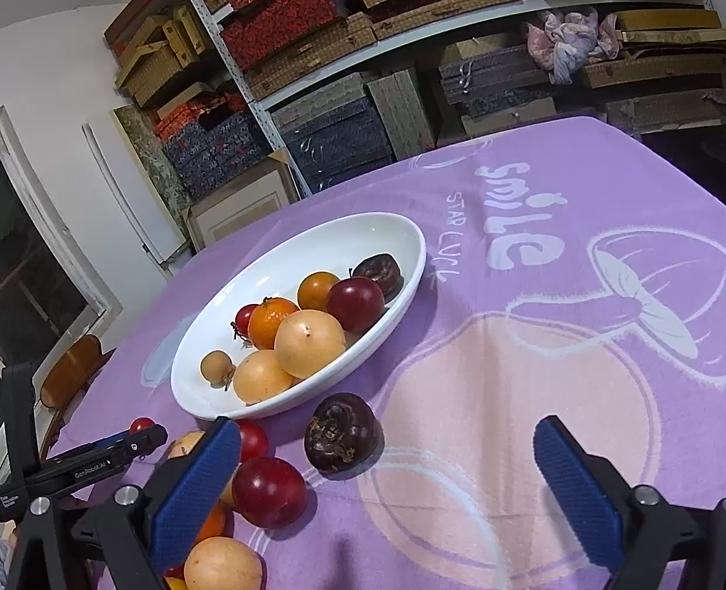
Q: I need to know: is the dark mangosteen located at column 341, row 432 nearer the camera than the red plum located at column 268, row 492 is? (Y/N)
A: N.
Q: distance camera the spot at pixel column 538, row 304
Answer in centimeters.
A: 21.3 cm.
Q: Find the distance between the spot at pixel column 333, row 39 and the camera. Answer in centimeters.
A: Close to 103.7 cm.
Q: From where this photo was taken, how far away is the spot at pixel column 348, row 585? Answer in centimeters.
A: Somewhere near 12.4 cm.
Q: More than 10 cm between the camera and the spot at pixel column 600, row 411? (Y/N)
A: Y.
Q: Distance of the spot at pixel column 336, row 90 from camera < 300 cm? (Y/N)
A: Y.
